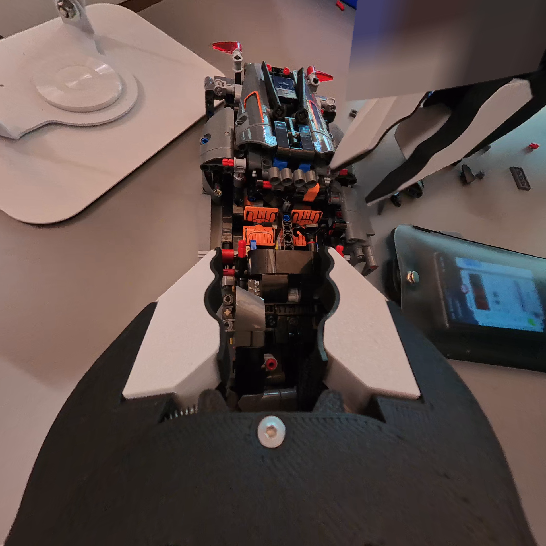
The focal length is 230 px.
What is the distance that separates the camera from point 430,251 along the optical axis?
19.8 centimetres

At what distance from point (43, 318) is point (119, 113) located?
17.1 centimetres

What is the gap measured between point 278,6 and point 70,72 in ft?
0.912

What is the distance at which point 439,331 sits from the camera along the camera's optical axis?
17.7 centimetres

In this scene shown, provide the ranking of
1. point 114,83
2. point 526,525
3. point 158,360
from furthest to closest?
point 114,83, point 158,360, point 526,525

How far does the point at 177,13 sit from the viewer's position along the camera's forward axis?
0.848 feet

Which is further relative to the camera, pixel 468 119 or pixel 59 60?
pixel 59 60

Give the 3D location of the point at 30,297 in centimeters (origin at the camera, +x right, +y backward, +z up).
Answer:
(-15.5, -14.6, -1.5)

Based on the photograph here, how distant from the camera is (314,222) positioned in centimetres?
16.7

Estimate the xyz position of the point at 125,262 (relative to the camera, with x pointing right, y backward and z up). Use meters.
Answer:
(-0.105, -0.164, 0.007)

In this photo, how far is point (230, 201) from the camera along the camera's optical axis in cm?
17.5

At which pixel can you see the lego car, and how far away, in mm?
[283, 142], 141 mm

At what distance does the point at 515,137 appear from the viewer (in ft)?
1.022

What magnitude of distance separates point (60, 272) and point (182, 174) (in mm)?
115

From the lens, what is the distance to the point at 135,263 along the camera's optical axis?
0.165 meters

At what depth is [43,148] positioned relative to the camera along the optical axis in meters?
0.175

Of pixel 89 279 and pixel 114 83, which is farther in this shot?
pixel 114 83

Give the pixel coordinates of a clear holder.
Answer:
(472,295)

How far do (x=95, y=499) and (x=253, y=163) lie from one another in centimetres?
15.3
